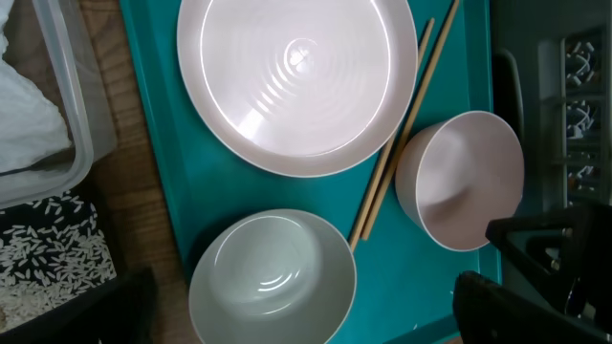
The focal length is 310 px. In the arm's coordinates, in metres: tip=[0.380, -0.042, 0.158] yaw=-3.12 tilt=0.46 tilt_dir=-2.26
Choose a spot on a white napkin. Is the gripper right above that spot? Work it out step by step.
White napkin: at (32, 125)
Where the gripper would land: (244, 192)
Gap right in the image: about -0.132 m
Gap up in the image: about 0.051 m
Image right, in the arm's axes = (cos(yaw), sin(yaw)) = (cos(-3.12), sin(-3.12)) = (-1.000, -0.022)
Image up, in the arm's axes = (-sin(yaw), cos(yaw)) = (0.022, -1.000)
Move = gap right * image right + gap up * image up = -0.132 * (-1.000, -0.022) + 0.051 * (0.022, -1.000) = (0.133, -0.048) m
Target = tip + move = (0.380, -0.042) + (0.133, -0.048) = (0.513, -0.090) m
Distance to move = sqrt(0.133^2 + (-0.048)^2) = 0.141 m
Lined up (within 0.02 m)? 0.141 >= 0.02, so no
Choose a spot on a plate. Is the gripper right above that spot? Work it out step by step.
Plate: at (298, 67)
Where the gripper would land: (244, 192)
Gap right in the image: about 0.044 m
Gap up in the image: about 0.100 m
Image right, in the arm's axes = (cos(yaw), sin(yaw)) = (cos(-3.12), sin(-3.12)) = (-1.000, -0.022)
Image up, in the arm's axes = (-sin(yaw), cos(yaw)) = (0.022, -1.000)
Move = gap right * image right + gap up * image up = 0.044 * (-1.000, -0.022) + 0.100 * (0.022, -1.000) = (-0.042, -0.101) m
Target = tip + move = (0.380, -0.042) + (-0.042, -0.101) = (0.338, -0.143) m
Distance to move = sqrt((-0.042)^2 + (-0.101)^2) = 0.109 m
Lined up (within 0.02 m)? 0.109 >= 0.02, so no
